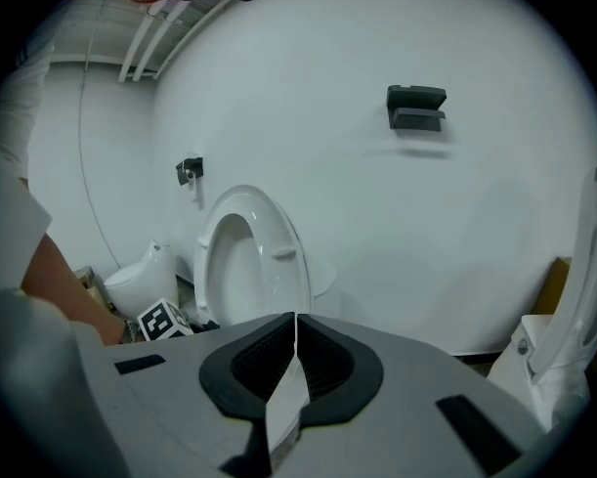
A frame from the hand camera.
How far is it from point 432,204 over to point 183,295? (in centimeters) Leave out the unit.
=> 189.0
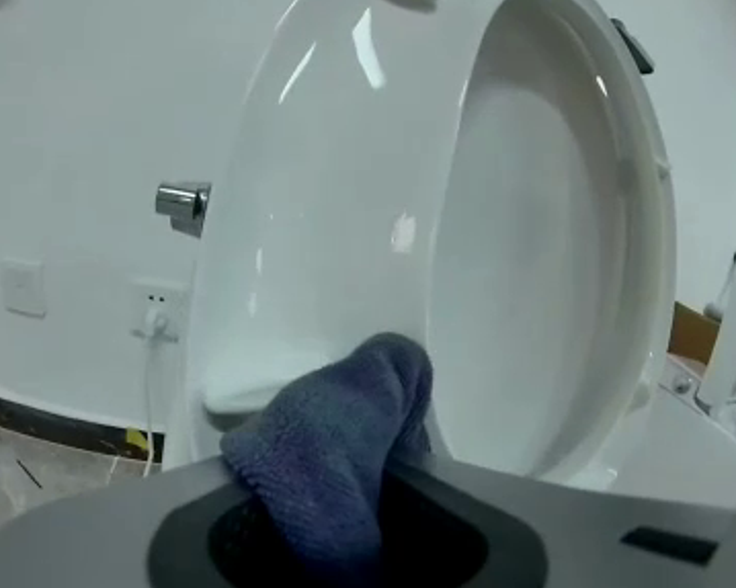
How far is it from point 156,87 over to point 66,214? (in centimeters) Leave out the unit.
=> 22.9
